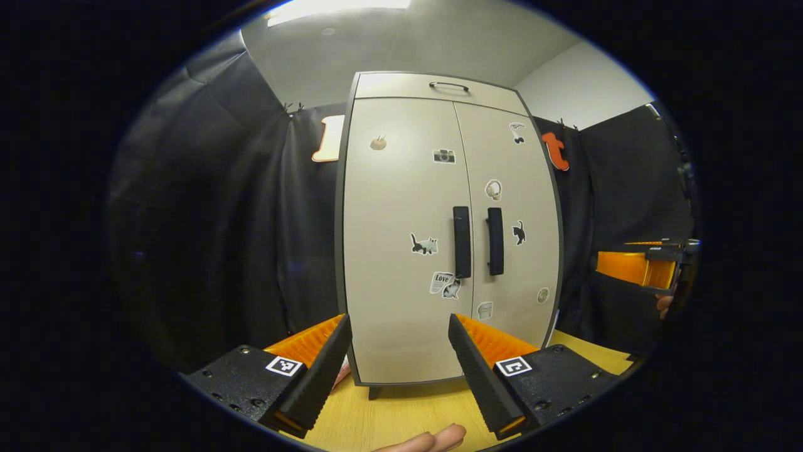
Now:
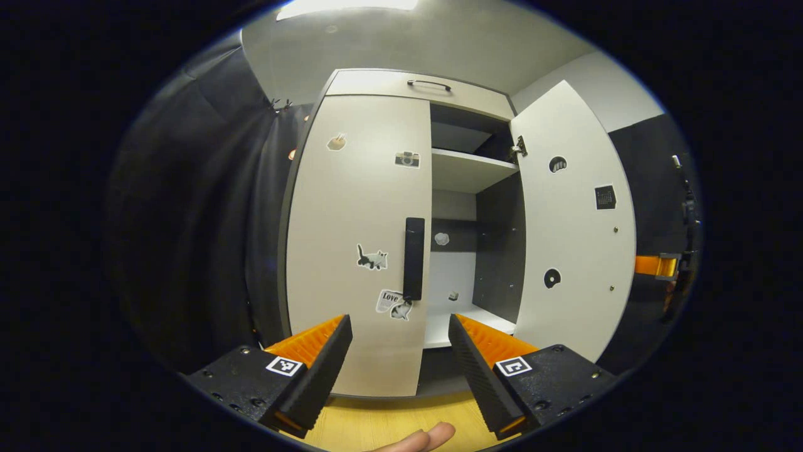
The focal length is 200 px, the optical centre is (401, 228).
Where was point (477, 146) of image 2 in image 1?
hidden
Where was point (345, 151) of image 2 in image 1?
[386, 151]
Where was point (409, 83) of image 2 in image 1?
[431, 85]
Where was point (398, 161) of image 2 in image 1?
[436, 158]
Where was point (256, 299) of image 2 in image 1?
[290, 300]
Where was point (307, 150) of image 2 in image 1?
[350, 151]
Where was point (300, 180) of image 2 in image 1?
[348, 180]
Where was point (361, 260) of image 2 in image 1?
[415, 247]
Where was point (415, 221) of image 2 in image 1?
[461, 209]
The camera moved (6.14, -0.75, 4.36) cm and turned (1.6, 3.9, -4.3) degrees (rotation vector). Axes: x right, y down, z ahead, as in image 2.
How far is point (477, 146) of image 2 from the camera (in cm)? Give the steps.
Same point in image 1: hidden, so can't triangulate
Depth ≈ 60.3 cm
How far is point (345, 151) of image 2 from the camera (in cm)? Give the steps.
Same point in image 1: (386, 151)
Lens distortion: too large to triangulate
Depth ≈ 33.0 cm
